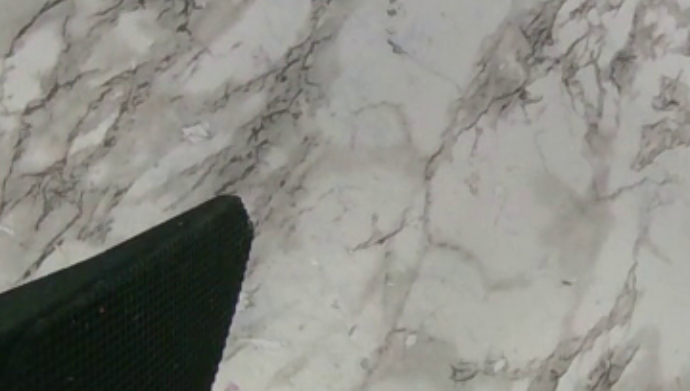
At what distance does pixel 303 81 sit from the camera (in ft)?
1.204

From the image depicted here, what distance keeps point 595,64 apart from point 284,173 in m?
0.185

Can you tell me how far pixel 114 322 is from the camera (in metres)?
0.110

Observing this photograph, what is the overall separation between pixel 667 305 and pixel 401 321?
0.155 meters

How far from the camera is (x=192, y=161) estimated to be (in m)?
0.345

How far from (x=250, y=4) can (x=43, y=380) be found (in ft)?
0.941

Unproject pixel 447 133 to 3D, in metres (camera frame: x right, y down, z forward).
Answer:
(0.049, -0.029, 0.390)

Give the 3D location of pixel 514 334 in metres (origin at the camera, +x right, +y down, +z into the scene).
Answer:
(0.079, 0.064, 0.386)

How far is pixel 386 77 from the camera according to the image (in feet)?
1.255

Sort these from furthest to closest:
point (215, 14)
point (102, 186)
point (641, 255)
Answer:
point (641, 255), point (215, 14), point (102, 186)

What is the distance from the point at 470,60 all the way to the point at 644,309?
0.158 metres

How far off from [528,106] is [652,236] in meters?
0.100

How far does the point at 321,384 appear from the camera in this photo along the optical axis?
34.9 centimetres

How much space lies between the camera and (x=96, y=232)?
32.8cm

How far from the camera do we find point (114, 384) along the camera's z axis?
4.34 inches

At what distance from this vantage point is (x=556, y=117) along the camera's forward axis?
1.365 feet

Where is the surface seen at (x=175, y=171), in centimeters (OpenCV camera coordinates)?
(-6.3, -1.0, 34.2)

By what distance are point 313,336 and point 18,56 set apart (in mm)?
152

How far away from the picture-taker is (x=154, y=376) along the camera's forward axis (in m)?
0.121

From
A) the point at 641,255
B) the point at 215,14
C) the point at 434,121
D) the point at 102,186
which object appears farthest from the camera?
the point at 641,255

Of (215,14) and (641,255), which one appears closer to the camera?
(215,14)
